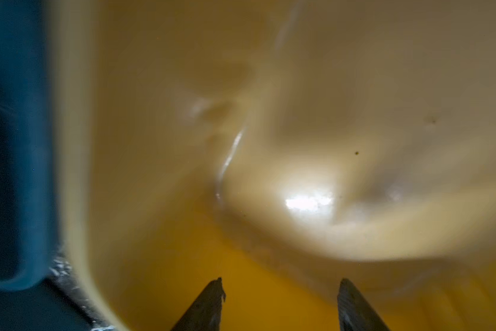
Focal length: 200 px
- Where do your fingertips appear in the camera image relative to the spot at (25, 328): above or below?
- In the camera image, the fingertips are above the spot at (25, 328).
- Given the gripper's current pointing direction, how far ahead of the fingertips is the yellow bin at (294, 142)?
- 30 millimeters from the fingertips.
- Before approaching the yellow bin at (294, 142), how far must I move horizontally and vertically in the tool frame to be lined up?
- Move the gripper 8 millimeters right and 57 millimeters up.
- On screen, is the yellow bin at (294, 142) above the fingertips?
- Yes.
